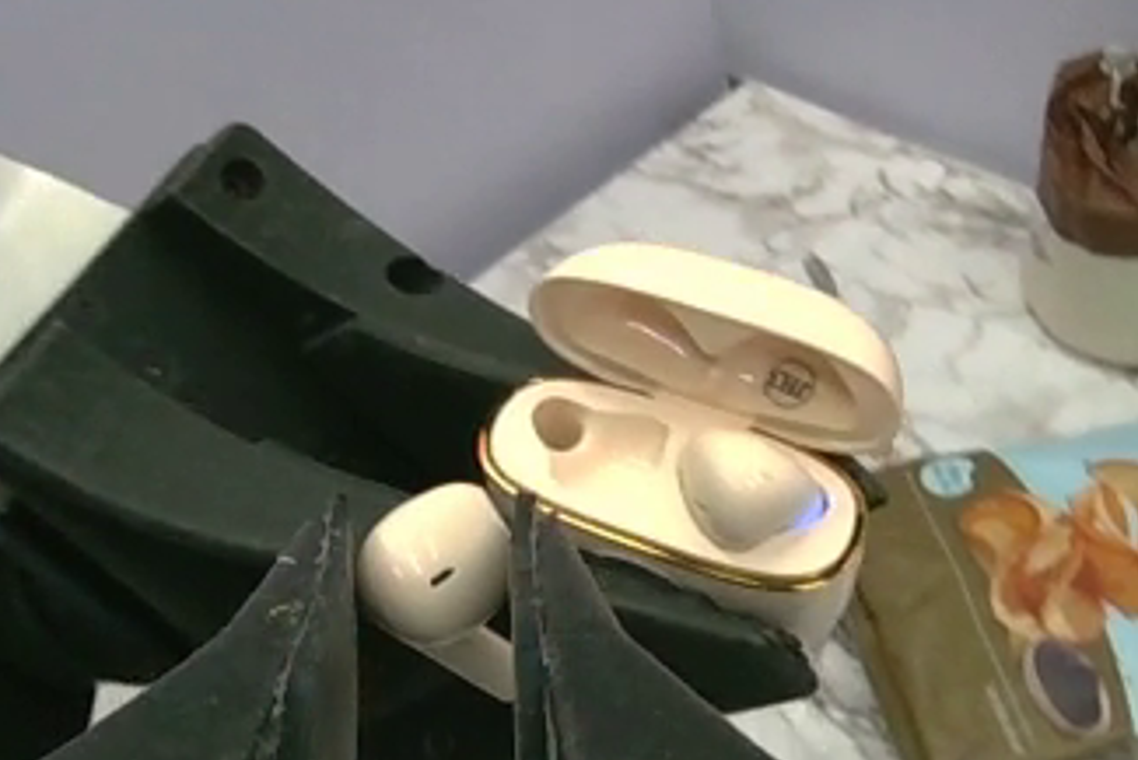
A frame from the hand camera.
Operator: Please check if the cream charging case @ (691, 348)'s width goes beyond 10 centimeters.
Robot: No.
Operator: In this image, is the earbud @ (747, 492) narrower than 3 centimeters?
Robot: Yes.
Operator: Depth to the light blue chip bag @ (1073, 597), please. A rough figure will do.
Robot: 62 centimeters.
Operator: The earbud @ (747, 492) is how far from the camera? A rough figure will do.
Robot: 18 centimeters.
